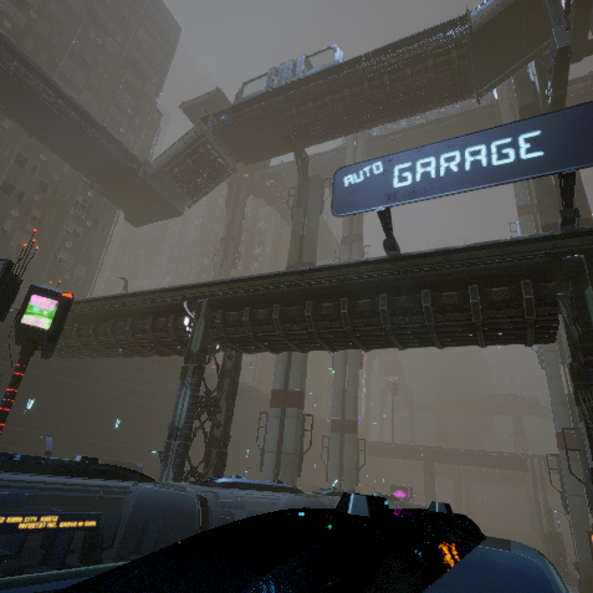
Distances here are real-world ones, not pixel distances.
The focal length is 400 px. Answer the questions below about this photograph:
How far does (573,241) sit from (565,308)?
2.79 m

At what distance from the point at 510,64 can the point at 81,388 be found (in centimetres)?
3444

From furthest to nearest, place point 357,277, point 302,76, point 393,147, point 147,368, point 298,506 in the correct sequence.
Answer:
point 393,147
point 147,368
point 302,76
point 298,506
point 357,277

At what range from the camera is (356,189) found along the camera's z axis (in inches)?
503

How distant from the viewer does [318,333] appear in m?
14.8

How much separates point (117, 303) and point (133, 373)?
11306mm

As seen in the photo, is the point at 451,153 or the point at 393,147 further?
the point at 393,147

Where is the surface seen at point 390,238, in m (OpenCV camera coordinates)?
(2.92, -1.85, 12.64)

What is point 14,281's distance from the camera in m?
10.0

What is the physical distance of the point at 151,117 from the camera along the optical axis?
4863cm

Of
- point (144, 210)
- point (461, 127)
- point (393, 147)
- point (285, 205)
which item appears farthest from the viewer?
point (285, 205)

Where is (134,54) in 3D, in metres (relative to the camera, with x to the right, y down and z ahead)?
(-20.62, -30.89, 48.26)

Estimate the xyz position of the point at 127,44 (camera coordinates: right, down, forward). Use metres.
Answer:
(-20.61, -30.72, 46.01)

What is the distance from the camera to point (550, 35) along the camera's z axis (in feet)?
83.5

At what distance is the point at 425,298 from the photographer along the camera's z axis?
12.7 m

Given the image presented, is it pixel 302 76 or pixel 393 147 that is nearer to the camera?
pixel 302 76

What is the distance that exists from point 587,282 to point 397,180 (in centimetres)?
586

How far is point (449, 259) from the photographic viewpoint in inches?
504

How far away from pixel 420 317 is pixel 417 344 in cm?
188

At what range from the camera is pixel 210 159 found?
31435 mm

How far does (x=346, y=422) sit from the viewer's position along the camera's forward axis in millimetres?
33241

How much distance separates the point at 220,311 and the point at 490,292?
972cm
